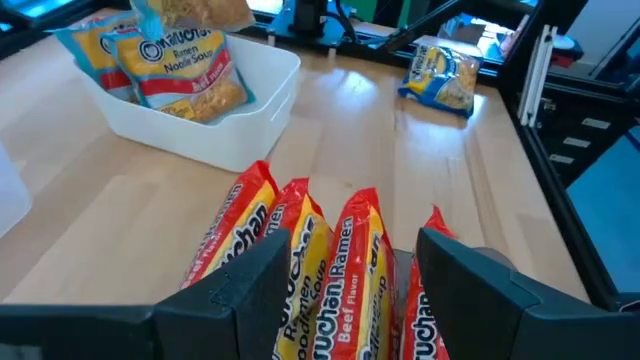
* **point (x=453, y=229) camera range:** 334 mm.
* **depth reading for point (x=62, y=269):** 248 mm.
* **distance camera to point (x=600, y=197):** 1769 mm.
